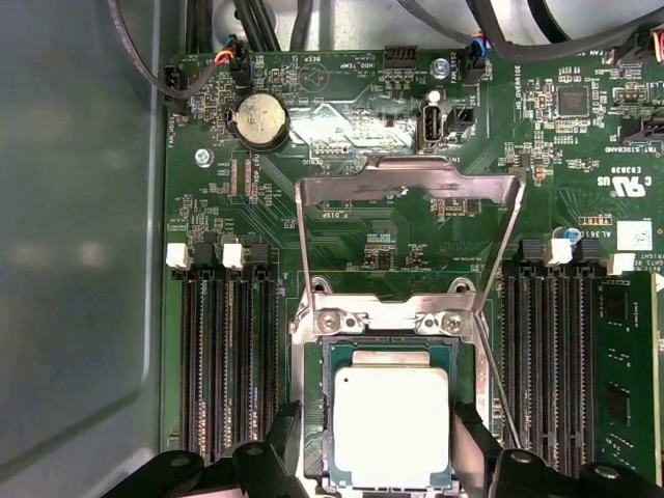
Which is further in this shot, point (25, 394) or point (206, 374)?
point (206, 374)

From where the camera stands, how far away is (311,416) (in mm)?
158

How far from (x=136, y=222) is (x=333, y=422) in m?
0.10

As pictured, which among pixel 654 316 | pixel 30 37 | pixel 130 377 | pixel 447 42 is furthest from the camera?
pixel 447 42

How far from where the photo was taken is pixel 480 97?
0.530 ft

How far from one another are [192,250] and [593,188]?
15.9 cm

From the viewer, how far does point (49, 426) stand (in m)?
0.11

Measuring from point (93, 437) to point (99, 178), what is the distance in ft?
0.26

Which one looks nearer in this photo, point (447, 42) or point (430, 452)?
point (430, 452)

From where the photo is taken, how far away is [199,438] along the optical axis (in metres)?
0.16

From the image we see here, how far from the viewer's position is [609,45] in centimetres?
15.7

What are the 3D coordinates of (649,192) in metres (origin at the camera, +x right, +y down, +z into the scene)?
(0.124, -0.025, 0.157)

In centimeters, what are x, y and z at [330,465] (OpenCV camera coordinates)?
(0.0, 7.8, 15.3)

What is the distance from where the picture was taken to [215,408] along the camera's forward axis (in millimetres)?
159

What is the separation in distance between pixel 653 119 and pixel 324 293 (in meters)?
0.14

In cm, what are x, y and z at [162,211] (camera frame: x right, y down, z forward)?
(-6.7, -1.8, 16.5)

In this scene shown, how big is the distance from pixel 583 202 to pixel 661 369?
70 mm

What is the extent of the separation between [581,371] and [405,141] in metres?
0.11

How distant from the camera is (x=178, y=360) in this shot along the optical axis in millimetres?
160

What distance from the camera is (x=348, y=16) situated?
18.0 cm

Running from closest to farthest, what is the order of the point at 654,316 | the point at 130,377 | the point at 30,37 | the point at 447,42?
the point at 30,37 → the point at 654,316 → the point at 130,377 → the point at 447,42

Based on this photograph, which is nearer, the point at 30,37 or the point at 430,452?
the point at 30,37

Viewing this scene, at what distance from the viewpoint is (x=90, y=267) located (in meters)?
0.12
